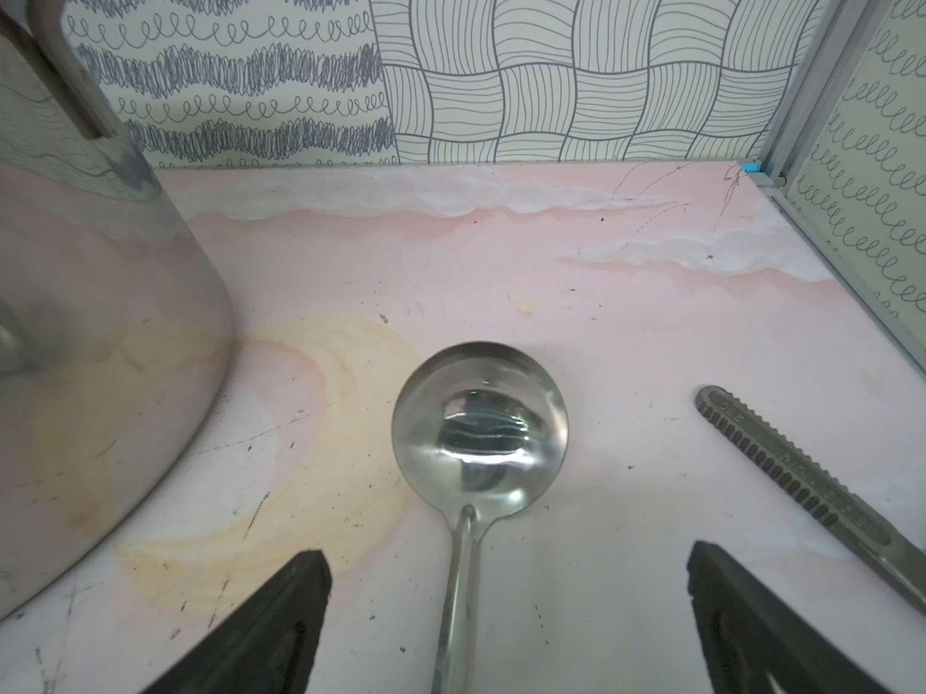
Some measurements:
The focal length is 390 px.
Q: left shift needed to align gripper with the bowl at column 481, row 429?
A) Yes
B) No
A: A
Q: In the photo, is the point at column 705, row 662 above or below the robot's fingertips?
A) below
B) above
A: A
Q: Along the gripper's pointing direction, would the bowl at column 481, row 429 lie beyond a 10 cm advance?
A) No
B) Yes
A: A
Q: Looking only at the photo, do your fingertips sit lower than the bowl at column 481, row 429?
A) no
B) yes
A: B
